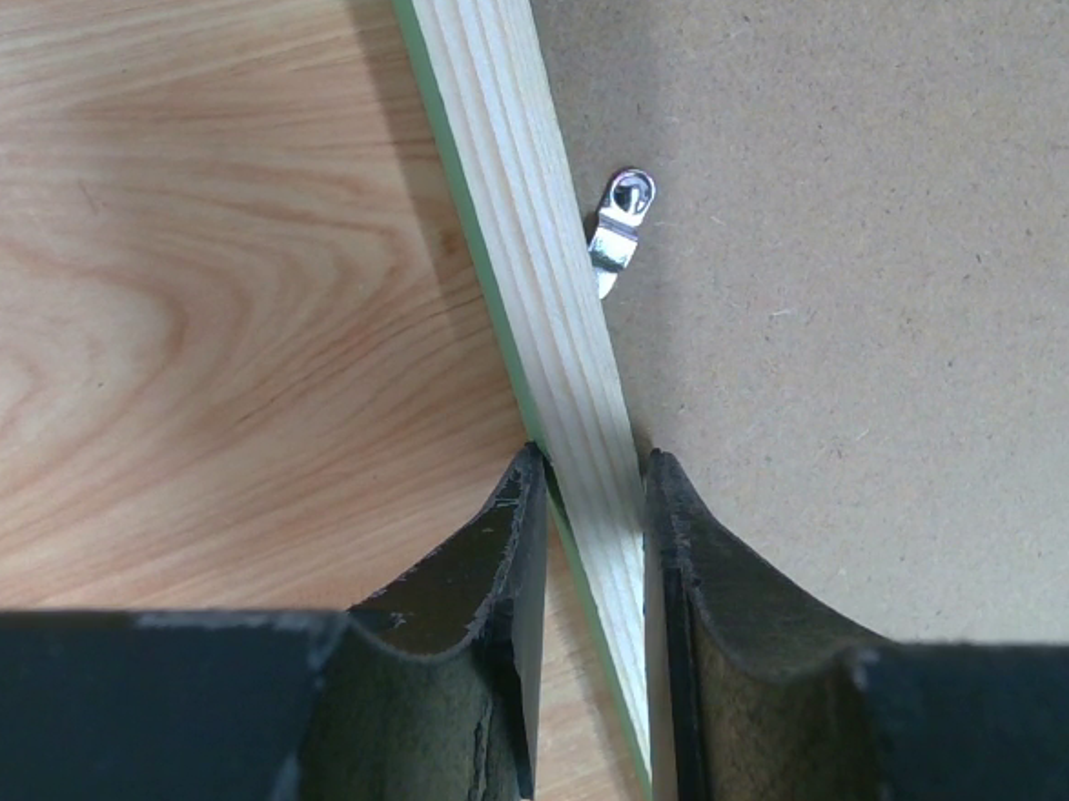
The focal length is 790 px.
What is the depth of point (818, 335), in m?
0.157
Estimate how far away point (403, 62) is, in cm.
11.9
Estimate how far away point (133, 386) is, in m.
0.124
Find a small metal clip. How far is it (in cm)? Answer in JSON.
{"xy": [632, 188], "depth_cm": 13.2}
